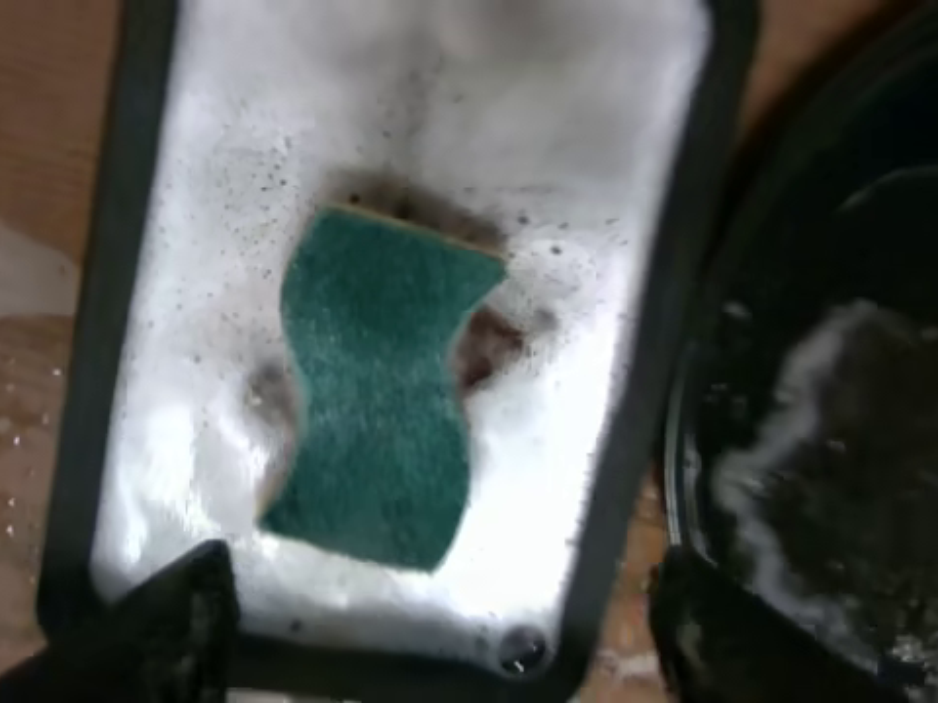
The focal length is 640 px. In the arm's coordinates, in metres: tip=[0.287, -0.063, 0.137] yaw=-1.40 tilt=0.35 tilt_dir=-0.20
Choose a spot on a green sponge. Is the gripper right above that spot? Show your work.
Green sponge: at (382, 381)
Going straight down, the gripper lands at: (393, 406)
Offset right in the image ≈ -0.004 m
Offset up in the image ≈ 0.009 m
Image right, in the arm's axes = (cos(yaw), sin(yaw)) = (cos(-1.40), sin(-1.40)) = (0.170, -0.985)
Image up, in the arm's axes = (-sin(yaw), cos(yaw)) = (0.985, 0.170)
Move = offset right × image right + offset up × image up = -0.004 × (0.170, -0.985) + 0.009 × (0.985, 0.170) = (0.008, 0.005) m
New position = tip + move = (0.287, -0.063) + (0.008, 0.005) = (0.295, -0.058) m
Length of the move = √(0.008² + 0.005²) = 0.009 m
Lined up (within 0.02 m)? 0.009 < 0.02, so yes
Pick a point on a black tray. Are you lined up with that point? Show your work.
Black tray: at (651, 293)
Going straight down, the gripper lands at: (393, 406)
Offset right in the image ≈ 0.098 m
Offset up in the image ≈ 0.038 m
Image right, in the arm's axes = (cos(yaw), sin(yaw)) = (cos(-1.40), sin(-1.40)) = (0.170, -0.985)
Image up, in the arm's axes = (-sin(yaw), cos(yaw)) = (0.985, 0.170)
Move = offset right × image right + offset up × image up = 0.098 × (0.170, -0.985) + 0.038 × (0.985, 0.170) = (0.054, -0.090) m
New position = tip + move = (0.287, -0.063) + (0.054, -0.090) = (0.341, -0.153) m
Length of the move = √(0.054² + (-0.090)²) = 0.105 m
Lined up (within 0.02 m)? 0.105 ≥ 0.02, so no
